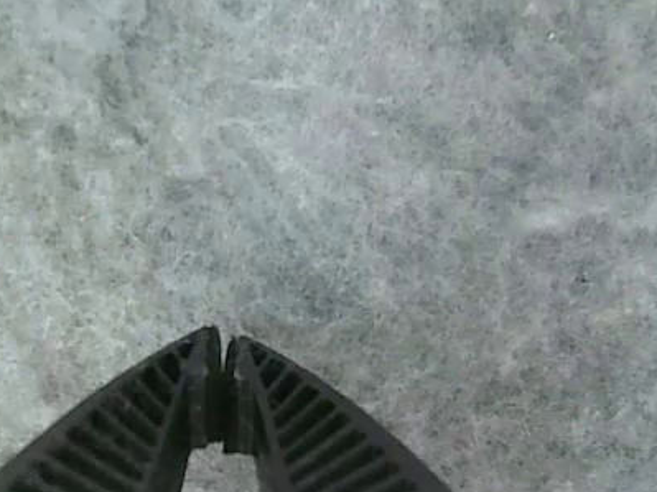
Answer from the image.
Compared with the spot at (424,157), is the spot at (424,479) farther from the camera?

no

Estimate the extra distance from the camera to the spot at (593,262) compared with the spot at (55,147). Tell me briefly.

1.1 inches farther.

Estimate how far from the lens the spot at (214,328) is. Tell me briefly.

That's 5.4 inches.

